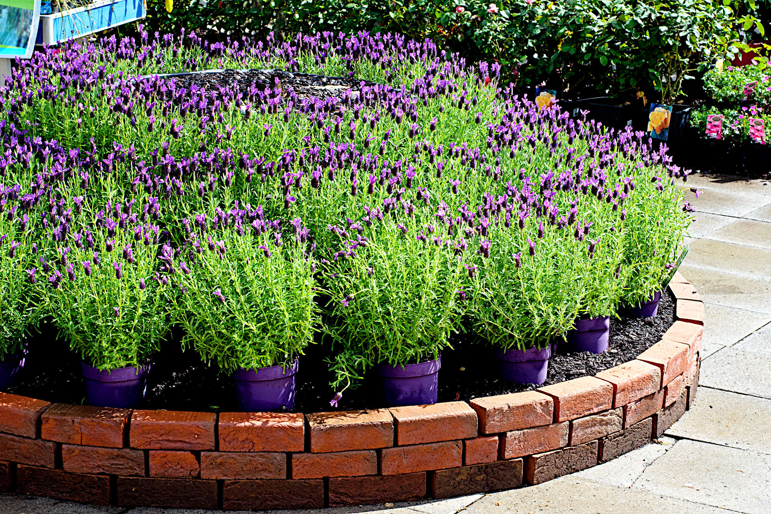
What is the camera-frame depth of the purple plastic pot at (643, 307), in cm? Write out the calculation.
Edges: (629, 315), (660, 296)
Real span across the line of sight ≈ 17.8 cm
Span in pixels = √((660 − 629)² + (315 − 296)²) = 36 px
Focal length ≈ 870 px
Distance from the camera = focal length × real span ÷ span in pixels = 870 × 17.8 ÷ 36 = 430.2 cm
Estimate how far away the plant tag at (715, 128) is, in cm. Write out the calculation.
Edges: (715, 114), (713, 138)
Real span across the line of sight ≈ 23.6 cm
Span in pixels = √((715 − 713)² + (138 − 114)²) = 24 px
Distance from the camera = focal length × real span ÷ span in pixels = 870 × 23.6 ÷ 24 = 855.5 cm
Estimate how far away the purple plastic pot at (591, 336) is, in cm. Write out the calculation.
Edges: (567, 335), (609, 335)
Real span across the line of sight ≈ 18.5 cm
Span in pixels = 609 − 567 = 42 px
Distance from the camera = focal length × real span ÷ span in pixels = 870 × 18.5 ÷ 42 = 383.2 cm
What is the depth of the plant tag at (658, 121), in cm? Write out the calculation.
Edges: (662, 104), (657, 138)
Real span across the line of sight ≈ 34.0 cm
Span in pixels = √((662 − 657)² + (138 − 104)²) = 34 px
Distance from the camera = focal length × real span ÷ span in pixels = 870 × 34.0 ÷ 34 = 870.0 cm
